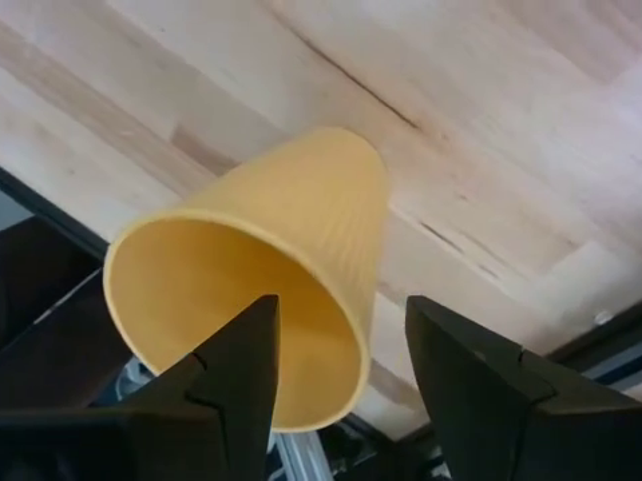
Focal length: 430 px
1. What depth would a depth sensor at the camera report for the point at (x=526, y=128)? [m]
0.17 meters
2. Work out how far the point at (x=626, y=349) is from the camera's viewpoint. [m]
0.19 meters
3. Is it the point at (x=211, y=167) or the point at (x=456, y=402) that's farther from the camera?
the point at (x=211, y=167)
